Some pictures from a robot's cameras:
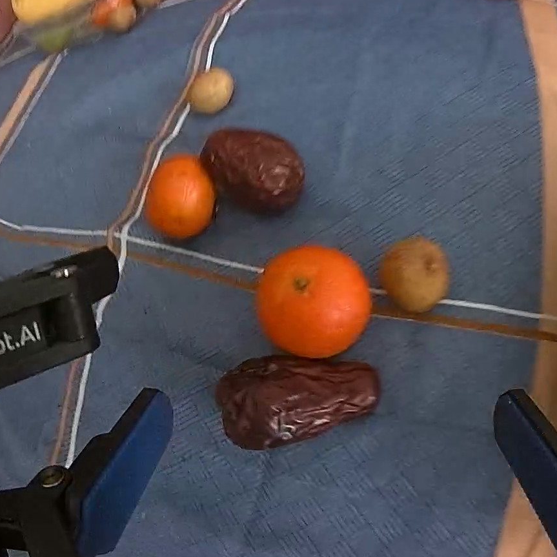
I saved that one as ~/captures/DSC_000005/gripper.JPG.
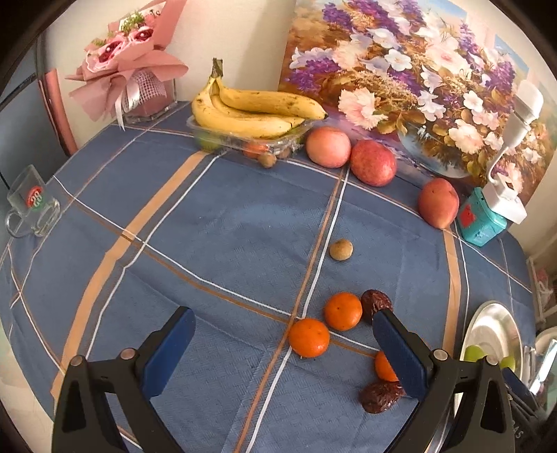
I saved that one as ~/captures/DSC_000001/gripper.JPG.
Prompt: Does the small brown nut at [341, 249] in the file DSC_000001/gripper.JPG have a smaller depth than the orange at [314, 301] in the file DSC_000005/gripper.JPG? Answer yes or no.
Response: no

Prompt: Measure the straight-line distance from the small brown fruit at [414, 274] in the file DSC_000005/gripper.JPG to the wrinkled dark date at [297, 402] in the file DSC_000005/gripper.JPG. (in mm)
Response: 56 mm

